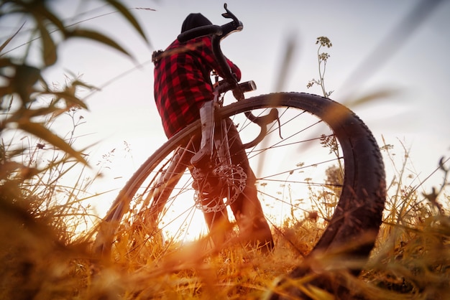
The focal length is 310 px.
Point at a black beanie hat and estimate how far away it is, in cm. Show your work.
Pixel: (195, 21)
Edges: (181, 26), (207, 19)
Size in the image = √((207 − 181)² + (26 − 19)²) = 27 px
Physical size ≈ 19.4 cm
Depth = focal length × physical size ÷ size in the image = 310 × 19.4 ÷ 27 = 222.7 cm
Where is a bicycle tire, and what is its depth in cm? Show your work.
Pixel: (354, 185)
Edges: (118, 194), (384, 170)
Size in the image = √((384 − 118)² + (194 − 170)²) = 267 px
Physical size ≈ 72.8 cm
Depth = focal length × physical size ÷ size in the image = 310 × 72.8 ÷ 267 = 84.5 cm
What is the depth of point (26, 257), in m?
0.620
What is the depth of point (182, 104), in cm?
173.7
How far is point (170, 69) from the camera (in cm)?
180.2
